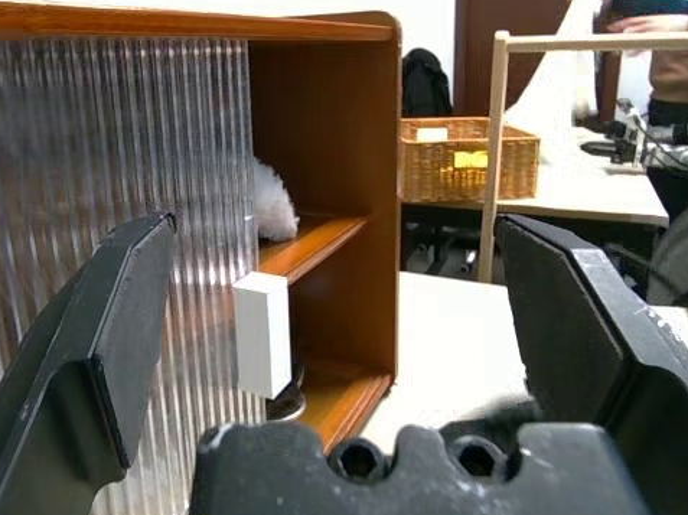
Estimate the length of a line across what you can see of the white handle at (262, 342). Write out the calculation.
True span ≈ 7.4 cm
Edges: (260, 273), (264, 397)
Span in pixels = √((264 − 260)² + (397 − 273)²) = 124 px
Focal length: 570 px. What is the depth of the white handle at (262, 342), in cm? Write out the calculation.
Depth = focal length × true span ÷ span in pixels = 570 × 7.4 ÷ 124 = 34.0 cm
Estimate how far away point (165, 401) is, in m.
0.280
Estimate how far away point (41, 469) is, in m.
0.066
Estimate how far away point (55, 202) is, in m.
0.214
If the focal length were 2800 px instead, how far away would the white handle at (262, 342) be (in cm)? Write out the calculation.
Depth = focal length × true span ÷ span in pixels = 2800 × 7.4 ÷ 124 = 167.1 cm
